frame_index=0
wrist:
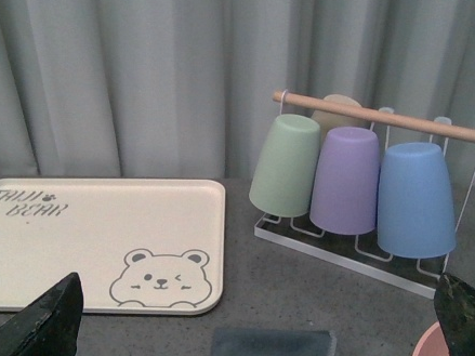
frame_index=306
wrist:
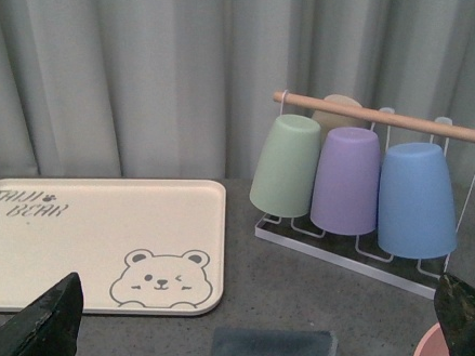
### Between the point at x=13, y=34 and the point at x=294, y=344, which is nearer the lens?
point at x=294, y=344

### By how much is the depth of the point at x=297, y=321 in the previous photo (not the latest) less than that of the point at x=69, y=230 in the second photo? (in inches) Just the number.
5

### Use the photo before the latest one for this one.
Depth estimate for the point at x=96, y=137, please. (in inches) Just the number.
26

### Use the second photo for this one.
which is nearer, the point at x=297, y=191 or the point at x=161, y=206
point at x=297, y=191

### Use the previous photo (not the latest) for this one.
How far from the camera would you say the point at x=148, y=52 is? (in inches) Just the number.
24

